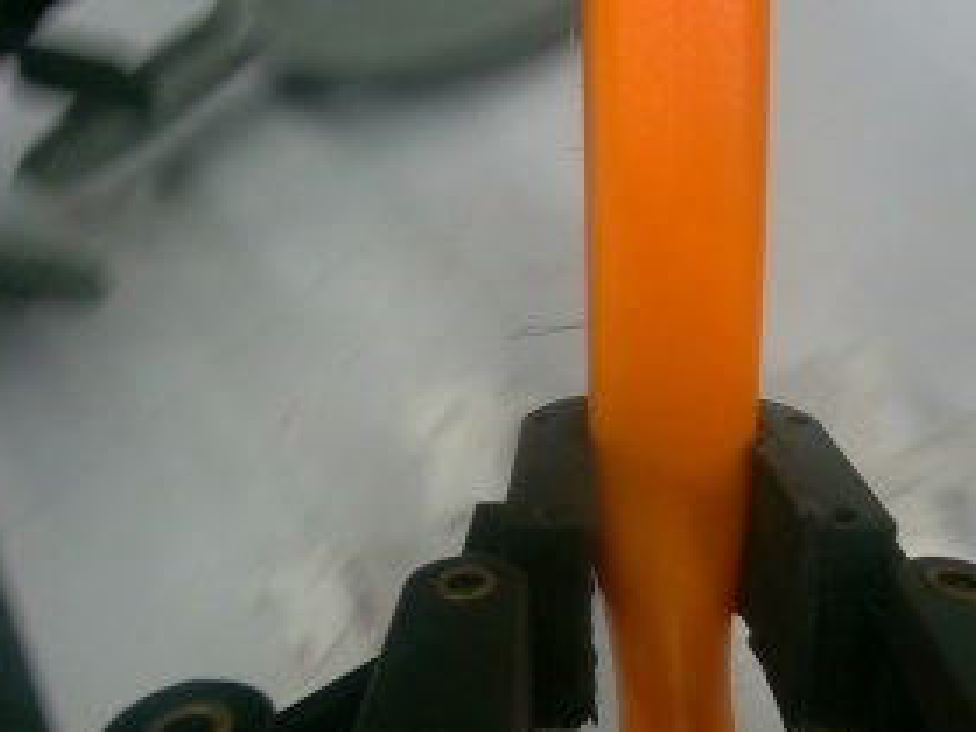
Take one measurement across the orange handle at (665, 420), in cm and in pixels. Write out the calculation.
Real size: about 2.0 cm
Edge pixels: (592, 420), (753, 420)
Size in the image = 753 - 592 = 161 px
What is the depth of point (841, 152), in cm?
25.1
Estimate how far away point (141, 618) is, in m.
0.254
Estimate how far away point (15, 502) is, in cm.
28.2
